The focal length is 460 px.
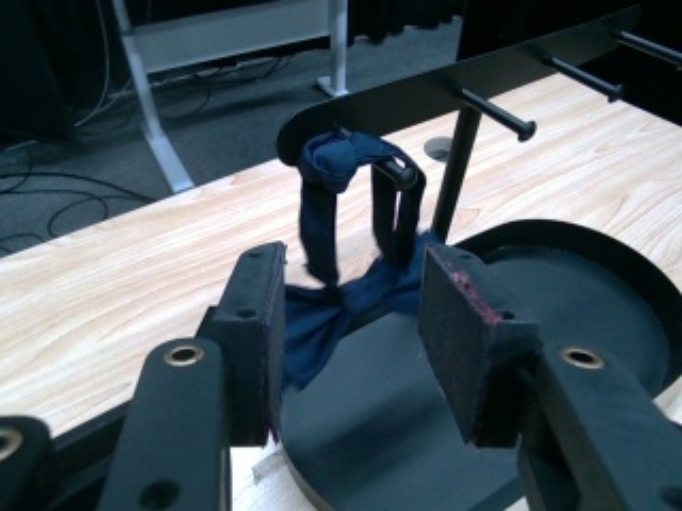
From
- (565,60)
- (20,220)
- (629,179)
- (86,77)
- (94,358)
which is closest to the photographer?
(565,60)

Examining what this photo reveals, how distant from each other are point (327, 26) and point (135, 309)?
1602 millimetres

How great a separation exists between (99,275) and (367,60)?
2025 mm

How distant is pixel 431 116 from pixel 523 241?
0.731ft

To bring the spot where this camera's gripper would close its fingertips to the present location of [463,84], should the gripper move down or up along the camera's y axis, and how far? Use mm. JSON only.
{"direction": "up", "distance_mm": 84}

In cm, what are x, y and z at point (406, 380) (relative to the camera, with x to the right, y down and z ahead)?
(4.3, 8.3, 31.1)

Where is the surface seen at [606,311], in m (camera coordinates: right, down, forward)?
(0.196, 0.042, 0.356)

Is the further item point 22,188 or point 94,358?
point 22,188

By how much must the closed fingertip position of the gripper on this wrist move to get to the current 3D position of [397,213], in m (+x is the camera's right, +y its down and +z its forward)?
(0.021, -0.024, 0.075)

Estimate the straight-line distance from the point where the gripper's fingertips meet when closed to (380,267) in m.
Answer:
0.127

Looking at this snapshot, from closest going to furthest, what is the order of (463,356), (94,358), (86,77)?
1. (463,356)
2. (94,358)
3. (86,77)

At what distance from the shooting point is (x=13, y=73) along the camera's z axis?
126.3 centimetres

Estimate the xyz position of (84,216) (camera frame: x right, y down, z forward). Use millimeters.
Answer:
(-775, -119, 1342)

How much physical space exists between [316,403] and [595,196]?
33.5cm

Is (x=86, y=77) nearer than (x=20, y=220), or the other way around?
(x=20, y=220)

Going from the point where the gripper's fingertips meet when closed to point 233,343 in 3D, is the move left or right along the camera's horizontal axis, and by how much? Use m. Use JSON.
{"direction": "left", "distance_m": 0.019}

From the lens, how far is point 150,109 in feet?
4.920

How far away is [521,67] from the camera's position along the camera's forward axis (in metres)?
0.230

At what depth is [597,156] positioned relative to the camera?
0.501m

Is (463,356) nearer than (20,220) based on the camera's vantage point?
Yes

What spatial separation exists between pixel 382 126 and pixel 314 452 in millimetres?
194

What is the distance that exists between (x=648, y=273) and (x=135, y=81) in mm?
1501

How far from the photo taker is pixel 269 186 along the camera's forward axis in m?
0.453

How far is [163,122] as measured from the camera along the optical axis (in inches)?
67.12

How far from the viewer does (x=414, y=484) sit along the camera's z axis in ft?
0.876

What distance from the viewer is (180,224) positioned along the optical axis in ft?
1.349

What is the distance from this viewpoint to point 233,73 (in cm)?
199.4
